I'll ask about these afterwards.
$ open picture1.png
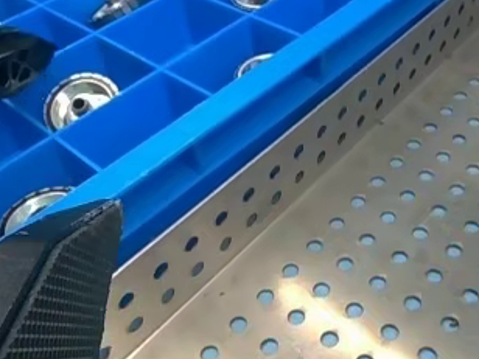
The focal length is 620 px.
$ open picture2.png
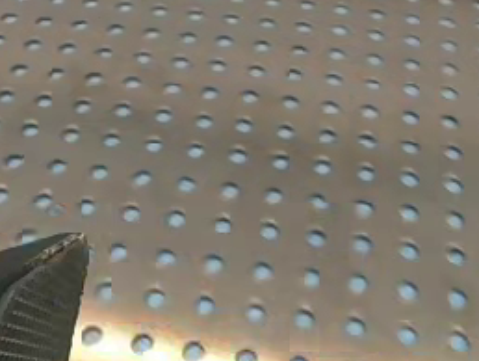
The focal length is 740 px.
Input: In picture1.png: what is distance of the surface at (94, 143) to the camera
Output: About 28.4 cm from the camera.
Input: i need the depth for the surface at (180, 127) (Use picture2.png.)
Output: Looks like 29.5 cm.
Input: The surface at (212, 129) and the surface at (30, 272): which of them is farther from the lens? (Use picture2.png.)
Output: The surface at (212, 129), it's more distant.
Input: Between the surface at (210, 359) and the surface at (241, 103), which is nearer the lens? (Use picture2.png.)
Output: That's the surface at (210, 359).
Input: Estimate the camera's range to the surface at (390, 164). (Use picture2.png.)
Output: It's 28.6 cm away.
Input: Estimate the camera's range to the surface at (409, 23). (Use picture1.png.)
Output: 33.5 cm from the camera.
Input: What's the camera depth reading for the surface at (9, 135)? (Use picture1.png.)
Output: Close to 30.7 cm.
